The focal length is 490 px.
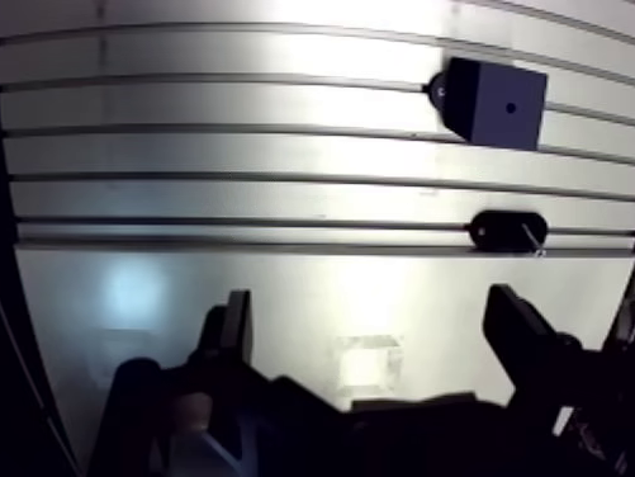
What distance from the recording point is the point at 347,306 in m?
0.551

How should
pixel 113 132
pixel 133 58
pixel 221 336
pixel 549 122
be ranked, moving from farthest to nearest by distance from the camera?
1. pixel 549 122
2. pixel 113 132
3. pixel 133 58
4. pixel 221 336

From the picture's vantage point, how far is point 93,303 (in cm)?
50.9

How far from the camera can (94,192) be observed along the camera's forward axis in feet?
1.545

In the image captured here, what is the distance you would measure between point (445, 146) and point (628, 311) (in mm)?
403

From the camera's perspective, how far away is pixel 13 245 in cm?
47.9

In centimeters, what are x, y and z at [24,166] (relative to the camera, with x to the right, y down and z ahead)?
(-31.1, -7.8, 44.8)

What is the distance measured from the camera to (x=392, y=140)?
1.594ft

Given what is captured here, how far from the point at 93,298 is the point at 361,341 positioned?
12.58 inches

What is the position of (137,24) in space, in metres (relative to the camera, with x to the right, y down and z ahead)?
(-0.169, -0.205, 0.409)

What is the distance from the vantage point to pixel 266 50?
0.433 metres

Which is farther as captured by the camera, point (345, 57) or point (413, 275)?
point (413, 275)

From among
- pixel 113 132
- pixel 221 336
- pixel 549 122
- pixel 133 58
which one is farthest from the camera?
pixel 549 122

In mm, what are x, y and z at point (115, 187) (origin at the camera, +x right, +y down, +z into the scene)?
(-208, -54, 472)

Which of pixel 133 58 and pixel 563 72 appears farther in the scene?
pixel 563 72

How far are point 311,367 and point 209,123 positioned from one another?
1.027 feet

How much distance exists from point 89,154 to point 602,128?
1.907 ft

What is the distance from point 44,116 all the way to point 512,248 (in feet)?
1.741

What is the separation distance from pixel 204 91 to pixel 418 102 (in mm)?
212

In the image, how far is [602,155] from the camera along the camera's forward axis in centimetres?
52.4

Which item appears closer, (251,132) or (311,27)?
(311,27)

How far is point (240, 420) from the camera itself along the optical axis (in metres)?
0.105

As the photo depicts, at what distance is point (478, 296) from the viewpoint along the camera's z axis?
57.2 cm
